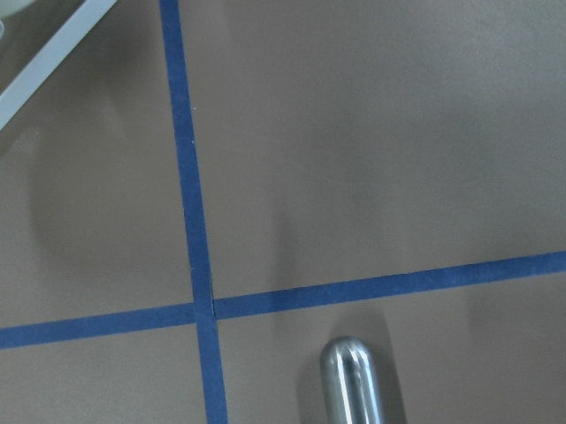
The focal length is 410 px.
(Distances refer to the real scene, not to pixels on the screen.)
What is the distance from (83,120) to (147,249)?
7.4 cm

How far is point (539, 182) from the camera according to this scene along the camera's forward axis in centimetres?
20.2

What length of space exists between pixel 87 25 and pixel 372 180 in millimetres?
164

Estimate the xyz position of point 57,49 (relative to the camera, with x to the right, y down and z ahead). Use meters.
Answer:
(-0.112, -0.083, 0.204)

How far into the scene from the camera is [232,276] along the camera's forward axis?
20.0cm

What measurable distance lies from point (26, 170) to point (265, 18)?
0.471ft

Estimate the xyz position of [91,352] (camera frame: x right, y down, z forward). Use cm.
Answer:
(-9.2, 6.7, 19.7)

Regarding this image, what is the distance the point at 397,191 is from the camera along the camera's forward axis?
203 millimetres

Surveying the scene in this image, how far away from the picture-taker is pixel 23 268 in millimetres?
201

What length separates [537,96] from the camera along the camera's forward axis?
0.21 m

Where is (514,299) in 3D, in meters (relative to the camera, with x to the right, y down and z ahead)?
(0.110, 0.041, 0.196)

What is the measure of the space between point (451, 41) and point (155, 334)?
0.21 m

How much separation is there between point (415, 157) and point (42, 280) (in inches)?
7.59

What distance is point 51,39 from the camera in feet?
0.66

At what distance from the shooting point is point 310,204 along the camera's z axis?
202mm

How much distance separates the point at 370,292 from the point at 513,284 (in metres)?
0.07

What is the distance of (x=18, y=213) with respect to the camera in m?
0.20

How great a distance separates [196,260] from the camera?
20.1 centimetres
